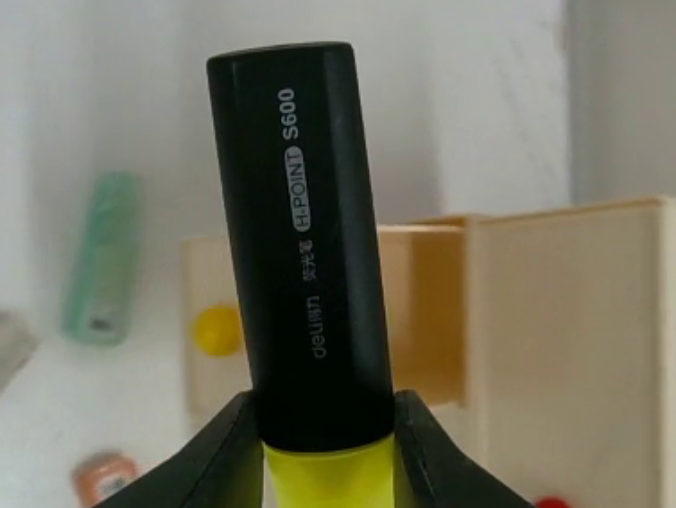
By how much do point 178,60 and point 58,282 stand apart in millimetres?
134

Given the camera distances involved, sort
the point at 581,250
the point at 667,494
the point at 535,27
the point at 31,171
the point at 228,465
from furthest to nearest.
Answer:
the point at 535,27 → the point at 31,171 → the point at 581,250 → the point at 667,494 → the point at 228,465

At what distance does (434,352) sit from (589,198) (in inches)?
15.66

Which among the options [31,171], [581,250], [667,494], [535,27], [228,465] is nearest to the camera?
[228,465]

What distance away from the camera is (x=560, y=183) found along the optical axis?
610 millimetres

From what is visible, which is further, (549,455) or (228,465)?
(549,455)

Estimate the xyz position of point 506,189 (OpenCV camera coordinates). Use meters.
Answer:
(0.133, -0.050, 0.561)

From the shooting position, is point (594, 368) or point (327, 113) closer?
point (327, 113)

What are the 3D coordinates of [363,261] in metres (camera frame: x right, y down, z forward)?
(0.004, 0.001, 0.123)

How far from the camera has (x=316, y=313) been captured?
124 millimetres

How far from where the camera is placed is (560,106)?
0.614 meters

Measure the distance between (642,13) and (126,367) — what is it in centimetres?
51.0

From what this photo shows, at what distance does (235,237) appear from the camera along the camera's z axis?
4.87 inches

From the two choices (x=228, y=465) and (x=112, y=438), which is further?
(x=112, y=438)

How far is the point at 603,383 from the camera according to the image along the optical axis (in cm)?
23.6

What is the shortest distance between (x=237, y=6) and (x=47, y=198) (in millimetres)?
157

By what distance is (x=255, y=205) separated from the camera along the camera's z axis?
0.120m

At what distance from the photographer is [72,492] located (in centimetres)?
33.4

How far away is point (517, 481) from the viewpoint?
0.264 meters

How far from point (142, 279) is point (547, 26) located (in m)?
0.422

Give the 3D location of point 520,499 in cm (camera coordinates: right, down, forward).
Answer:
(2.3, 3.0, 8.5)

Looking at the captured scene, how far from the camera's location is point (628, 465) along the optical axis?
0.749 feet
